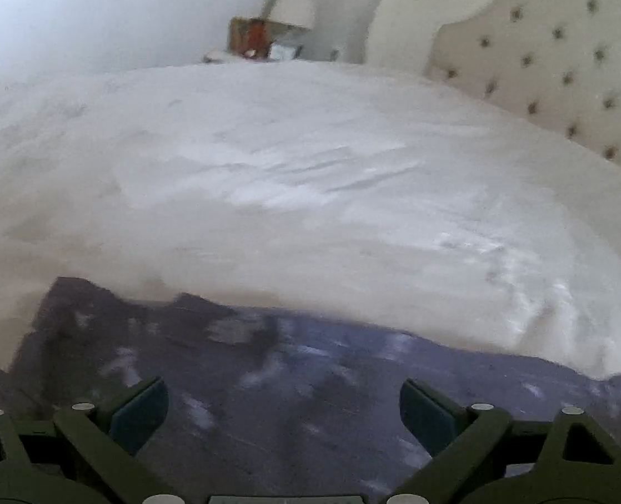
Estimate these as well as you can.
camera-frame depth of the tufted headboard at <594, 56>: 1.057 m.
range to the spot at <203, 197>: 0.417 m.
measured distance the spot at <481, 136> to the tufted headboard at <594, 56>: 0.647 m.
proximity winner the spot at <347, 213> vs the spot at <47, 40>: The spot at <347, 213>.
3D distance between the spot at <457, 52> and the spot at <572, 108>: 0.466 m.
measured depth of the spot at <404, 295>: 0.377 m.
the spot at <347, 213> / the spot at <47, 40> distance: 1.222 m.
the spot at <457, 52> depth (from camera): 1.361 m.
